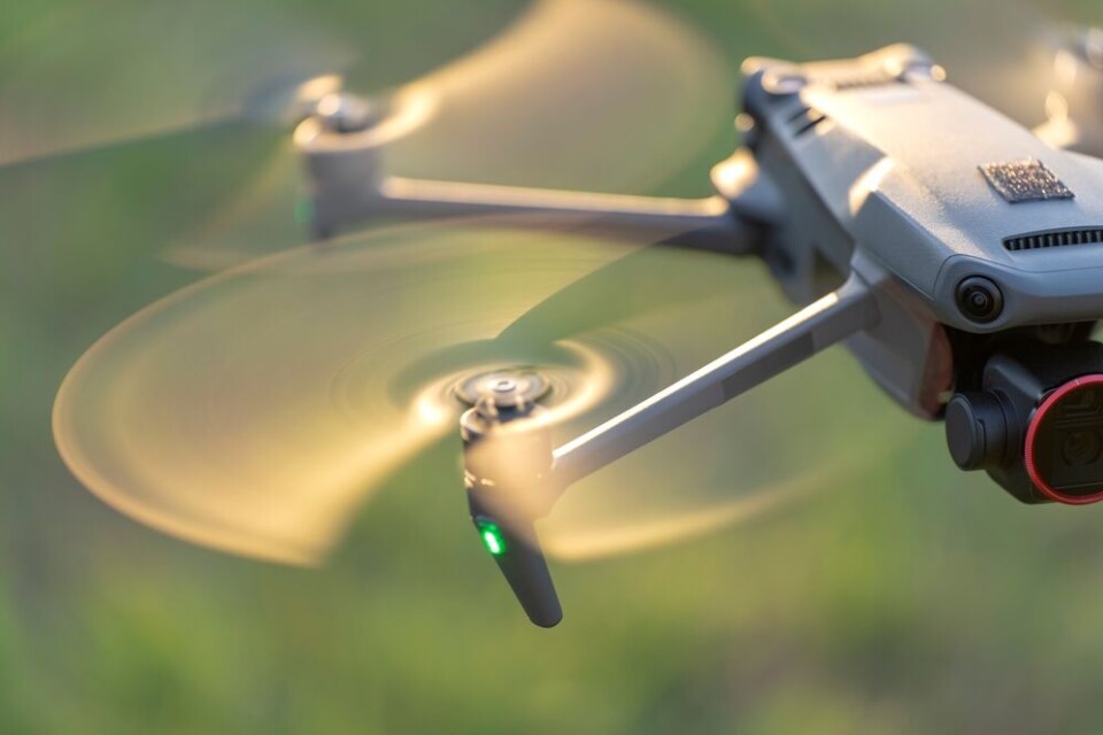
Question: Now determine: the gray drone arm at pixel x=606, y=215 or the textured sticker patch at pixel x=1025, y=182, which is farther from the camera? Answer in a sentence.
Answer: Comparing the gray drone arm at pixel x=606, y=215 with the textured sticker patch at pixel x=1025, y=182, the object at greater depth is the gray drone arm.

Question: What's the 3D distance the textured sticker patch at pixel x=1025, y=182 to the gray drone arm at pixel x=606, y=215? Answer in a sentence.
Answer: In the real scene, the textured sticker patch at pixel x=1025, y=182 and the gray drone arm at pixel x=606, y=215 are separated by 5.8 in, point to point.

